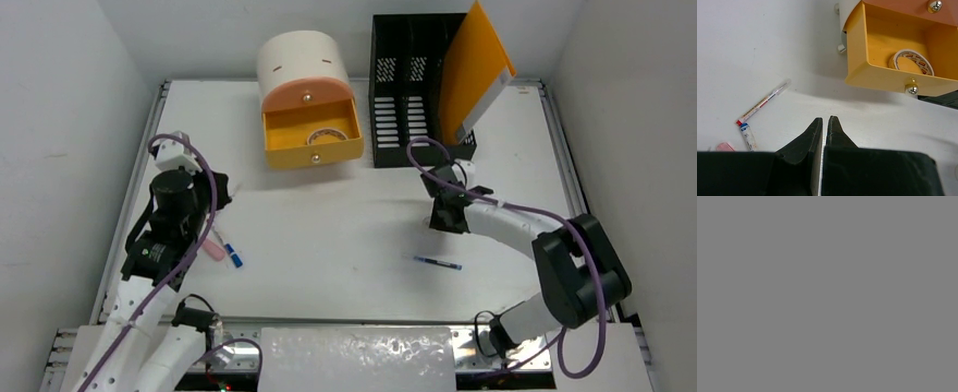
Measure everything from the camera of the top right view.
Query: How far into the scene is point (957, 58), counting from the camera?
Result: 34.6 cm
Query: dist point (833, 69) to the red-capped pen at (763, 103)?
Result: 17.7 cm
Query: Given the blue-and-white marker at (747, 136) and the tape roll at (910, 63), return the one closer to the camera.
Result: the blue-and-white marker
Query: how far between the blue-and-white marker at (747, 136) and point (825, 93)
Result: 18.1 cm
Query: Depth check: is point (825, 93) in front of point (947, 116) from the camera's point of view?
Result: yes
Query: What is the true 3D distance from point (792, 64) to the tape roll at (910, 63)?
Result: 25.4 cm
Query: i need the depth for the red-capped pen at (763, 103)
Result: 35.3 cm
